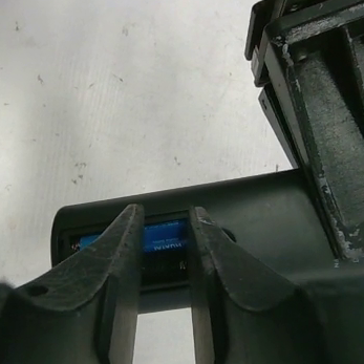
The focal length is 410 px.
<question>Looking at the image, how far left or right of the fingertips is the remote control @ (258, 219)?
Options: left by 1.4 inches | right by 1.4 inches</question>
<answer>right by 1.4 inches</answer>
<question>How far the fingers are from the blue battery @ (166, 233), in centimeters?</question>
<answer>0.6 centimeters</answer>
